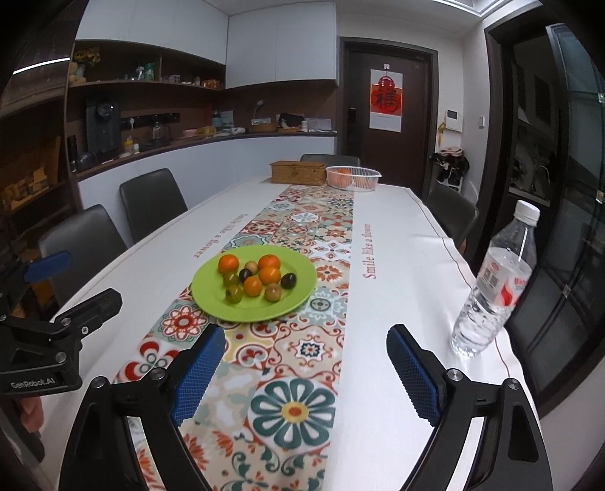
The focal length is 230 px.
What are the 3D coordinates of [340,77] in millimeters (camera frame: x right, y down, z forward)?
(302, -1631, 1591)

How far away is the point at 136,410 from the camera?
0.173 feet

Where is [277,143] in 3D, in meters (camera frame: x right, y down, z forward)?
(-0.255, -1.031, 1.872)

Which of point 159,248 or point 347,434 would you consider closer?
point 347,434

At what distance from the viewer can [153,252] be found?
1.664ft

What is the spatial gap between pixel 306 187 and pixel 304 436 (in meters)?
0.97

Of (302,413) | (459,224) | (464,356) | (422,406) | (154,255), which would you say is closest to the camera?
(422,406)

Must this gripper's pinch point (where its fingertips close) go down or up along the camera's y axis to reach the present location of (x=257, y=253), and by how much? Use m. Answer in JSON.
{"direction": "up", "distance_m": 0.049}

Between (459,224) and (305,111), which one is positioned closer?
(459,224)

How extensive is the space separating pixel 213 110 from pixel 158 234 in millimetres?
2125

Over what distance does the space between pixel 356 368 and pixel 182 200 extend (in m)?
1.28

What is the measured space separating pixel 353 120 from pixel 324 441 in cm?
250.2

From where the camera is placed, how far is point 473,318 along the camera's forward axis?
0.23 metres

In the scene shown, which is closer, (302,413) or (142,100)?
(302,413)

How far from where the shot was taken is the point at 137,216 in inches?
35.44

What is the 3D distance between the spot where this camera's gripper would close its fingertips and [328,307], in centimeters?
23.8

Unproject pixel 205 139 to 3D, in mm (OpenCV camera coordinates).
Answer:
(-762, -914, 1477)

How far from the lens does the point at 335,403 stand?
22.4cm

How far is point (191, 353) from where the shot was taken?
0.09 metres

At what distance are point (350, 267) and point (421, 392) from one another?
39.2 cm

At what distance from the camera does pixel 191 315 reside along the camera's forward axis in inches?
13.18

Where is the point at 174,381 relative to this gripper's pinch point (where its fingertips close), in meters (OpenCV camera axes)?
(-0.049, 0.008, -0.062)

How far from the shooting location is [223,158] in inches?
67.63

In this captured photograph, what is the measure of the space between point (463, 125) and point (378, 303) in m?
2.31

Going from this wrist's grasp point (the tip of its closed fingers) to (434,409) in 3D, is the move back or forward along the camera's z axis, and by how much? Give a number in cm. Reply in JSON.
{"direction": "back", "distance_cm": 7.0}

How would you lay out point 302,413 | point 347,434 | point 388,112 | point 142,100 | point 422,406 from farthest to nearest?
point 388,112
point 142,100
point 302,413
point 347,434
point 422,406

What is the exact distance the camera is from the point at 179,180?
4.145 feet
